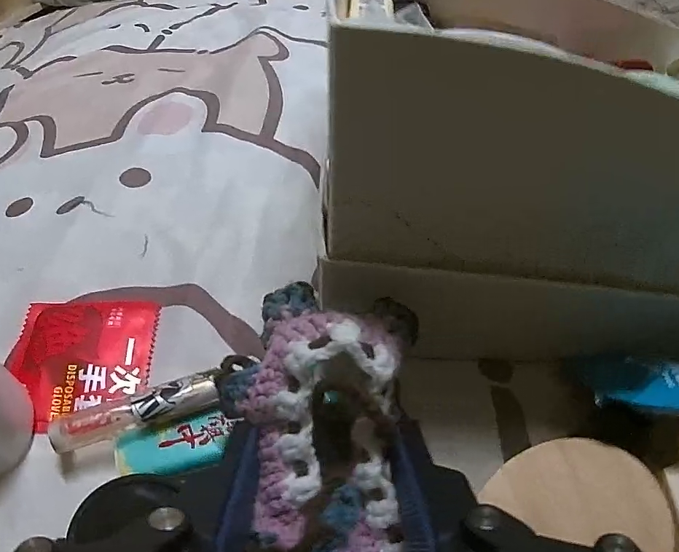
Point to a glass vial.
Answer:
[137,408]

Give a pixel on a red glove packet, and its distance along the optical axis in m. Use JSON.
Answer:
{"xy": [86, 353], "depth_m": 0.153}

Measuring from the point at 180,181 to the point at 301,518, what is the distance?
0.206 m

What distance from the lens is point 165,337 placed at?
167 mm

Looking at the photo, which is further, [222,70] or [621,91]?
[222,70]

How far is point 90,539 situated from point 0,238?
0.193 meters

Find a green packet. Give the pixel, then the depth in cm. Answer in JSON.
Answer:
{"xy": [170, 448], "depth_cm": 12.8}

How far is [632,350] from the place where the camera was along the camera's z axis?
5.98 inches

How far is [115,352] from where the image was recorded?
0.156 m

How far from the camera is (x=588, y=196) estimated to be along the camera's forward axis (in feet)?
0.363

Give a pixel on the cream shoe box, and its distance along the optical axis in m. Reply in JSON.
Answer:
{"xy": [545, 186], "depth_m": 0.110}

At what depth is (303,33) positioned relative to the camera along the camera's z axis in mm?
458

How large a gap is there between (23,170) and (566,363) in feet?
1.143

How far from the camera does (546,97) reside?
9.2cm

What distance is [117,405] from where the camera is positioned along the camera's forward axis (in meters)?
0.134

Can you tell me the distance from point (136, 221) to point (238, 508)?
0.585 ft

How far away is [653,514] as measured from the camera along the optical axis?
9.4 cm

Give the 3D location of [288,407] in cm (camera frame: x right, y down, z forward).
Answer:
(-1.2, 3.1, 10.3)

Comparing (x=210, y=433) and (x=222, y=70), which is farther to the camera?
(x=222, y=70)

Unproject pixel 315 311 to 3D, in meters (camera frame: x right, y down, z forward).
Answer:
(-0.007, 0.010, 0.125)

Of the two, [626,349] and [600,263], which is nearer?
[600,263]
